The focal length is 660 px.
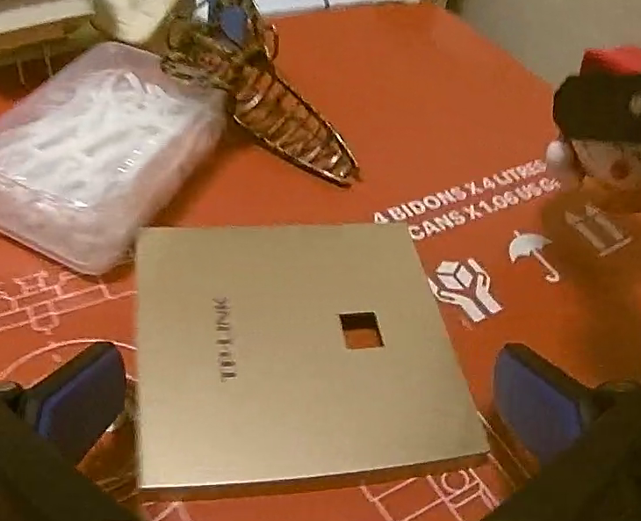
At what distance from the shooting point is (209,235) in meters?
0.202

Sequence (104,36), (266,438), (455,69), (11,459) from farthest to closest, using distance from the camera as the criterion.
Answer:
(455,69) > (104,36) > (266,438) > (11,459)

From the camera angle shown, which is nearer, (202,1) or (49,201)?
(49,201)

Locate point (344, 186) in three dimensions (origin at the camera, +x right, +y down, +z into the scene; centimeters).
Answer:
(0.9, -2.7, 24.3)

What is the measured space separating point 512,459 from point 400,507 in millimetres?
36

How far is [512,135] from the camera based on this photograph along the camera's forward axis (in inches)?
11.22

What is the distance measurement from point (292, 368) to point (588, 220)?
0.146 m

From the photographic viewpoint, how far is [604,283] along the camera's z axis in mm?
228

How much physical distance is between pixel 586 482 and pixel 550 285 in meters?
0.159

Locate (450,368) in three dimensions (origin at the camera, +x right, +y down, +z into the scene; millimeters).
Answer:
(37, 31, 183)

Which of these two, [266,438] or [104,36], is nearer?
[266,438]

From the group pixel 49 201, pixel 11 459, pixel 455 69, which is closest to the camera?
pixel 11 459

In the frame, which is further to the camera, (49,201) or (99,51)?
(99,51)

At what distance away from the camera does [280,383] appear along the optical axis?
0.171 meters

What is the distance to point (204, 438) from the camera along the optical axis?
156 millimetres

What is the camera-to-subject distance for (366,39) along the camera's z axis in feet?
1.072

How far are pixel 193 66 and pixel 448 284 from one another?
0.118 m

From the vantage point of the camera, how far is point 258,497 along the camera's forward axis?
156 millimetres

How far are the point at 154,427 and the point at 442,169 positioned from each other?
0.521 feet

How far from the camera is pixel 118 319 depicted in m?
0.186

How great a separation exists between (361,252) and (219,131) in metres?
0.074

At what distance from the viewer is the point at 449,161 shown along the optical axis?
265 millimetres

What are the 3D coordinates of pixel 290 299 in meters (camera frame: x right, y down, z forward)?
(-0.009, 0.011, 0.191)
